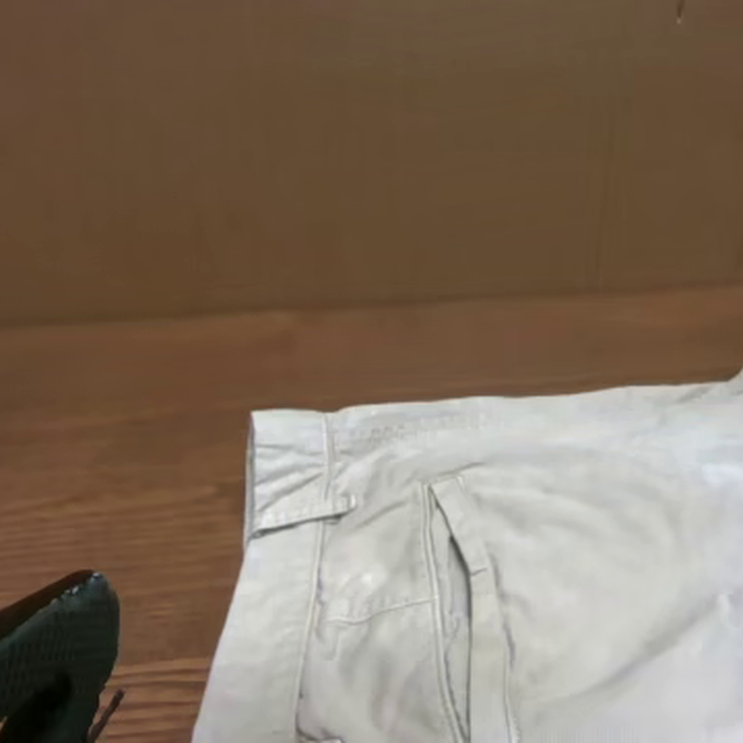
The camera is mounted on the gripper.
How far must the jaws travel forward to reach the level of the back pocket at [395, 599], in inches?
5.8 inches

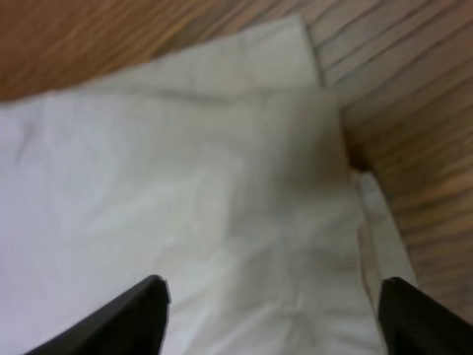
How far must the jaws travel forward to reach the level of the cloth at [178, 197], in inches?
3.3 inches

